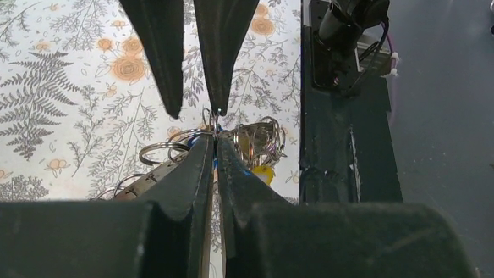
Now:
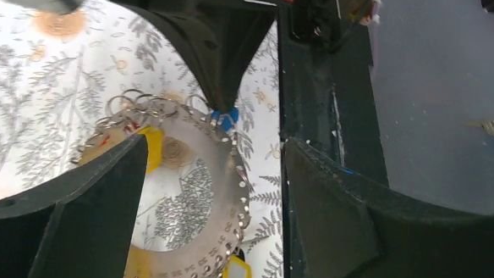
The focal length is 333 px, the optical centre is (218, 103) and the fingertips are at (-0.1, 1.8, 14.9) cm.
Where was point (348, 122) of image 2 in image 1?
[365, 157]
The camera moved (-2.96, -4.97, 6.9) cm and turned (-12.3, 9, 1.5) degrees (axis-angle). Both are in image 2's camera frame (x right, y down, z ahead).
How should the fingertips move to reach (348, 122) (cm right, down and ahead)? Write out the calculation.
In image 1: (365, 157)
Lens distortion: small
Without the rotation = (365, 157) rotated by (12.3, -9, -1.5) degrees = (305, 81)
Disparity in x = 305 − 348 = -43 px
Pixels from centre = 305 − 218 = 87 px
Depth = (focal length × move right − pixels from centre × move ahead) ÷ disparity = (333 × (-2.96) − 87 × 6.9) ÷ (-43) = (-985.68 − 600.3) ÷ (-43) = -1585.98 ÷ (-43) = 36.9 cm
Right of the camera ≈ 14.6 cm
Down from the camera ≈ 2.2 cm
From the fingertips = (right, down, depth) − fingertips = (14.6, 2.2, 36.9) − (-0.1, 1.8, 14.9) = (14.7, 0.4, 22.0) cm
Between the fingers? no
